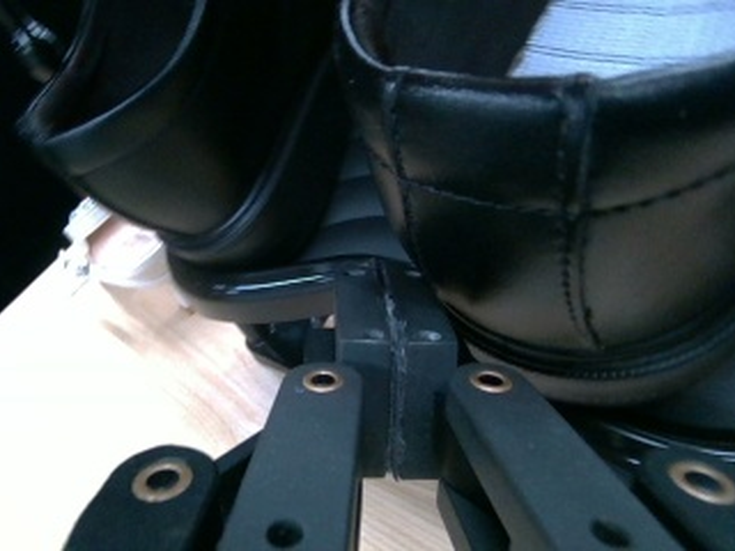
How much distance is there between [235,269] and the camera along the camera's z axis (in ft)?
0.664

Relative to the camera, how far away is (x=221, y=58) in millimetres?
152

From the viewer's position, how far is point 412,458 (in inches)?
3.45

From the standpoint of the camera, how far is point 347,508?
5.2 cm

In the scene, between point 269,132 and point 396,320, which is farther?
point 269,132

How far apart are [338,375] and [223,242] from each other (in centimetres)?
12.8

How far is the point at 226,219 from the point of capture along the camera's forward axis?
0.187 m

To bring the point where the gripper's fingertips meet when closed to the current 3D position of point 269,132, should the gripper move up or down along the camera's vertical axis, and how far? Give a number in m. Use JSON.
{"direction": "up", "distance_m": 0.059}

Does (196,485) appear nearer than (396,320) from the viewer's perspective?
Yes

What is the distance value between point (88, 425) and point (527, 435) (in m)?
0.347

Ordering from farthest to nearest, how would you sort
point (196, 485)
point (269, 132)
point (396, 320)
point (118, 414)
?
point (118, 414)
point (269, 132)
point (396, 320)
point (196, 485)

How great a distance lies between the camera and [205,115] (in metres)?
0.155

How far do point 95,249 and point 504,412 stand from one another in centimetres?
35.1

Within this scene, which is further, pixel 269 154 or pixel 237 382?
pixel 237 382

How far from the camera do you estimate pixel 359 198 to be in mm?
204

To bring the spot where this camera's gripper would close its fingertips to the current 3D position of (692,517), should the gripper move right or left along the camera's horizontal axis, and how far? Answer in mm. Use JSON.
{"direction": "right", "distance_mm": 31}

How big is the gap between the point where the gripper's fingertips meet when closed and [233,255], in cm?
10.0

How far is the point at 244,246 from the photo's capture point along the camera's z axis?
19.2 cm

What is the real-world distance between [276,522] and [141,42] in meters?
0.178

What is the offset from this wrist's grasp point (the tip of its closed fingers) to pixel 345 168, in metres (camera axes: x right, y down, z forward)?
(-0.011, -0.051, 0.095)

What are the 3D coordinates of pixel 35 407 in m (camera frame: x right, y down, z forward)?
(-0.247, 0.099, 0.355)

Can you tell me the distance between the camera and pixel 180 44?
14.1 cm

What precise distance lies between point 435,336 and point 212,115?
0.113 m

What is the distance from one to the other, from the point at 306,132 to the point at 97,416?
0.864 ft

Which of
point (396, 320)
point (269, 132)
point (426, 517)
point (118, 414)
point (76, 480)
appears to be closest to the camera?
point (396, 320)

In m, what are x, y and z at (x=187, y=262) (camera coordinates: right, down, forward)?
(-0.079, -0.006, 0.214)

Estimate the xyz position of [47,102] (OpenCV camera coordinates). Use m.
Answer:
(-0.108, -0.059, 0.161)
